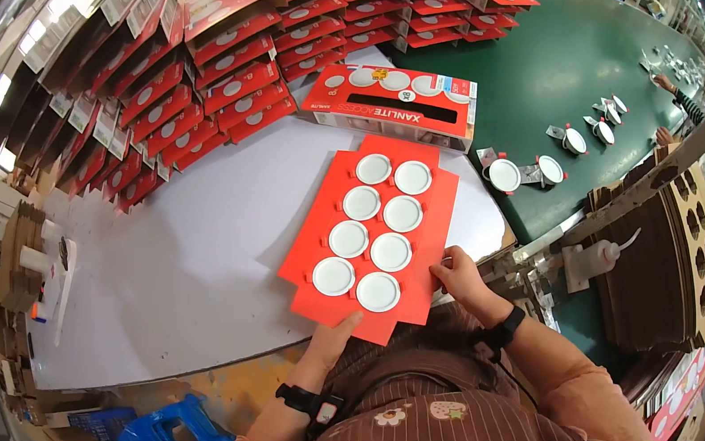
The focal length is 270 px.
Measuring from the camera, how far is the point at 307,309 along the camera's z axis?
42.6 centimetres

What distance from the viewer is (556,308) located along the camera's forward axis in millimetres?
434

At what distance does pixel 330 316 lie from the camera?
0.417 metres

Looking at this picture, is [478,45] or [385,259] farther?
[478,45]

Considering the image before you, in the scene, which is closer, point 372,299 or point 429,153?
point 372,299

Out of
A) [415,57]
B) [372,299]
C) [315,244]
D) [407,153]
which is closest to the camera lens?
[372,299]

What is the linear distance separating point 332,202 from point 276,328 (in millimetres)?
274

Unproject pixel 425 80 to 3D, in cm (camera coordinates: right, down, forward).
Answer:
(17.3, -33.1, 57.5)

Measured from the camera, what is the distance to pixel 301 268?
467 millimetres

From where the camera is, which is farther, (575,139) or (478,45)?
(478,45)

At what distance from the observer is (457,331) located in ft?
1.542

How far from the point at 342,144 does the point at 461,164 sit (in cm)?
27.3

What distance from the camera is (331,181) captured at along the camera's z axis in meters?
0.556

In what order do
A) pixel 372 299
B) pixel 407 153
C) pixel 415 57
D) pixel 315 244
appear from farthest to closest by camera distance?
1. pixel 415 57
2. pixel 407 153
3. pixel 315 244
4. pixel 372 299

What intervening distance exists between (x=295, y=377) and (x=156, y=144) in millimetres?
584

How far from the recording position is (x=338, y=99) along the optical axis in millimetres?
588

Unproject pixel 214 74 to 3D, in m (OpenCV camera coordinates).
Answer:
(-0.278, -0.296, 0.446)

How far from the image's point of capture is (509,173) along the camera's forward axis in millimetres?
504

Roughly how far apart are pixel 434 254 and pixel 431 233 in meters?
0.040

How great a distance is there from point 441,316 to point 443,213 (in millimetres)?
198

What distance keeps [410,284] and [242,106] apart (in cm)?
52.3

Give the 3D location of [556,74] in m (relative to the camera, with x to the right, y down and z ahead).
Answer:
(0.757, -0.543, 0.696)

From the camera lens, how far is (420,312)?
0.424 meters
